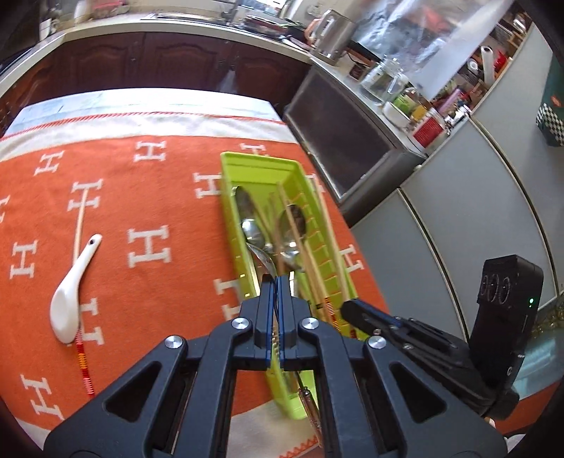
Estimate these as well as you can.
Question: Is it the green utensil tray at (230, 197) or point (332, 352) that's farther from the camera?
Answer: The green utensil tray at (230, 197).

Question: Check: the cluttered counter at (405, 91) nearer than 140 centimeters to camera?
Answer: Yes.

